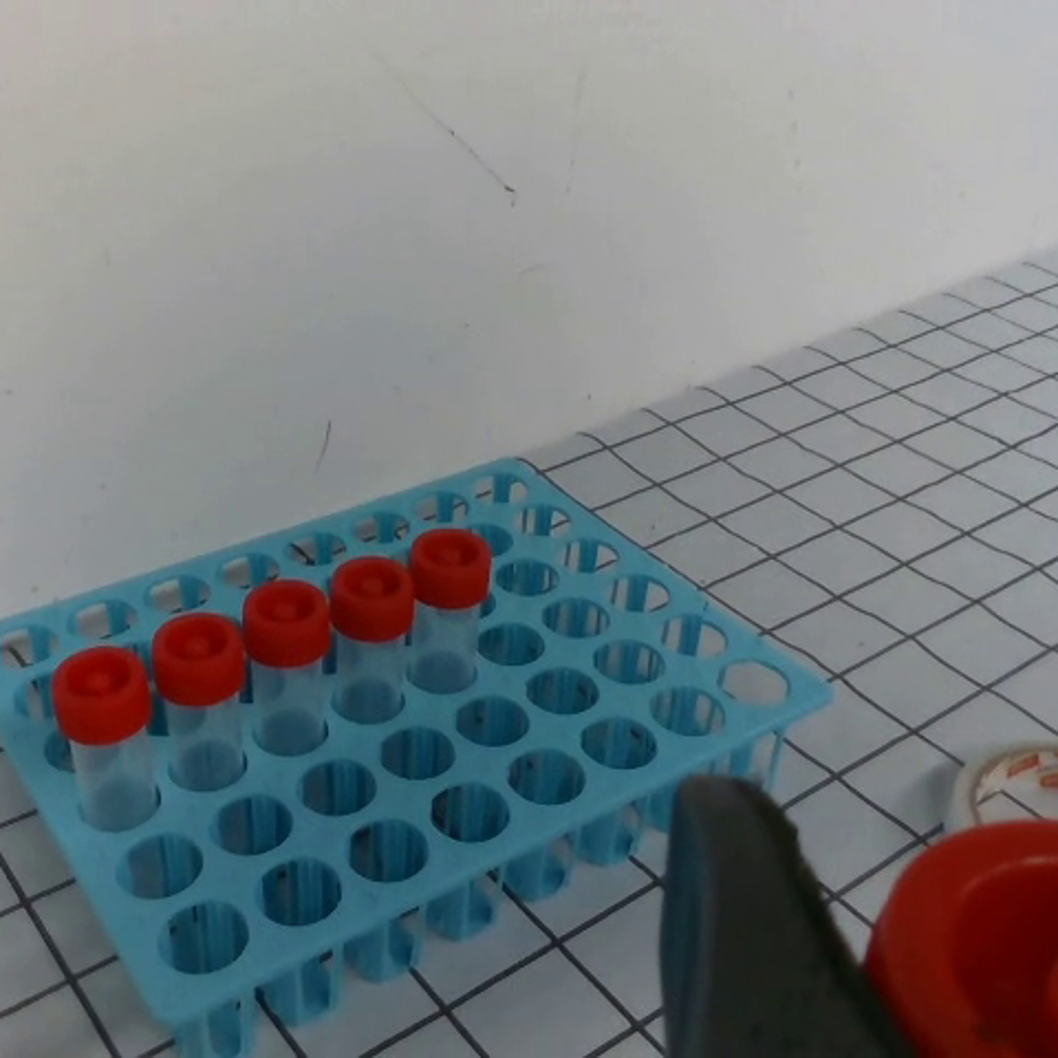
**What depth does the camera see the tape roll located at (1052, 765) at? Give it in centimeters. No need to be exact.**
Somewhere near 53 centimeters.

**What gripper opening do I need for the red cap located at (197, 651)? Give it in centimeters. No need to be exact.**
That'd be about 3 centimeters.

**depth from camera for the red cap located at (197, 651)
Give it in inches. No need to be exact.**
I'd estimate 17 inches.

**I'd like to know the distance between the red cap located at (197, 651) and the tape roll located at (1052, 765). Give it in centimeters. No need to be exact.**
They're about 34 centimeters apart.

